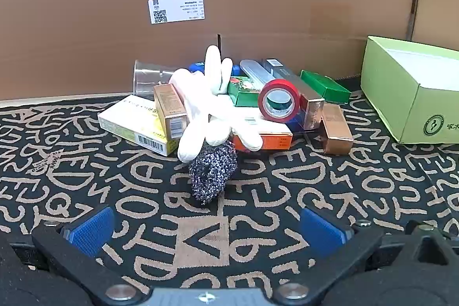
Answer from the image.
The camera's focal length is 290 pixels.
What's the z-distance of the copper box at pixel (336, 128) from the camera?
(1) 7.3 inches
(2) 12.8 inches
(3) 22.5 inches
2
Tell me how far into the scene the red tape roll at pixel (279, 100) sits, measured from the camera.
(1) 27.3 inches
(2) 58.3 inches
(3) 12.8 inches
3
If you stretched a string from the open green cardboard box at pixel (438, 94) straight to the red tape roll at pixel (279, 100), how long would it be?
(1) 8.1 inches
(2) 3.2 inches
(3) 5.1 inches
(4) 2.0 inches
1
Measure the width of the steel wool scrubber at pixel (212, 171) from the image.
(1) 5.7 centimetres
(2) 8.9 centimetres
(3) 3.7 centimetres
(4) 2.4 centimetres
3
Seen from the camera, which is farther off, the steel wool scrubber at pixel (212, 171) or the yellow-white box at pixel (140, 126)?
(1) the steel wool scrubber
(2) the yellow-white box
2
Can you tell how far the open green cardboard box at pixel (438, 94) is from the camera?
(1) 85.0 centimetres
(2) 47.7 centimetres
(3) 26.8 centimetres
3
